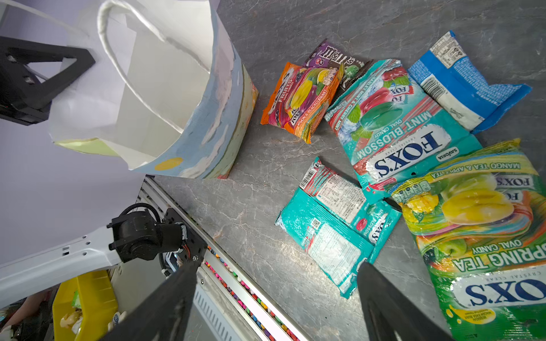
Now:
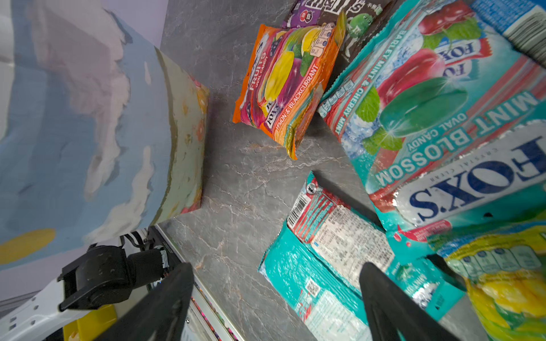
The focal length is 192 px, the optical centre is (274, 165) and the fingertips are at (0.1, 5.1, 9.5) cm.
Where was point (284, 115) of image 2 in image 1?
[304, 116]
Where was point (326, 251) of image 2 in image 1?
[325, 199]
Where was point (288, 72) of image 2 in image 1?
[308, 92]
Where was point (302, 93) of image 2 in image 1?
[316, 104]
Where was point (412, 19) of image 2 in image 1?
[378, 72]
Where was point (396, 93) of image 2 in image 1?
[369, 108]
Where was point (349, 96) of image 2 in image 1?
[344, 108]
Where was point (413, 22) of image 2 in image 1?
[379, 73]
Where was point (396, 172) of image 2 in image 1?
[368, 150]
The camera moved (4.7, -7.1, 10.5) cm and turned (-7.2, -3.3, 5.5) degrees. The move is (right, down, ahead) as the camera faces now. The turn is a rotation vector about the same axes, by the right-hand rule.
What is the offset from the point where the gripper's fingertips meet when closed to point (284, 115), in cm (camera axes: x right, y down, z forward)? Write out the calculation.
Same point in image 1: (304, 116)
Lens distortion: small, but non-square pixels can throw off triangulation
Depth by eye ≈ 19.2 cm
Right of the camera ≈ 1.0 cm
Down from the camera ≈ -4.7 cm
Offset = (right, down, depth) - fingertips = (1.0, -4.7, 19.2) - (0.1, 5.1, 9.5) = (0.9, -9.8, 9.7) cm
Between the fingers? no
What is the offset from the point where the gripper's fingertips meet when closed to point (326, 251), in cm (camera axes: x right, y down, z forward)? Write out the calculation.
Same point in image 1: (325, 199)
Lens distortion: small
With the camera's turn undone = (325, 199) rotated by (7.2, 3.3, -5.5) degrees = (338, 169)
Parallax in y = 169 - 251 = -82 px
Pixels from centre = 169 - 165 = 4 px
Depth = (focal length · move down - pixels from centre · move ahead) / parallax = (192 · (-7.1) - 4 · 10.5) / (-82) = (-1363.2 - 42) / (-82) = -1405.2 / (-82) = 17.1 cm
Right of the camera ≈ 4.7 cm
Down from the camera ≈ 7.2 cm
Offset = (right, down, depth) - fingertips = (4.7, 7.2, 17.1) - (0.1, 5.1, 9.5) = (4.6, 2.1, 7.6) cm
Between the fingers? no
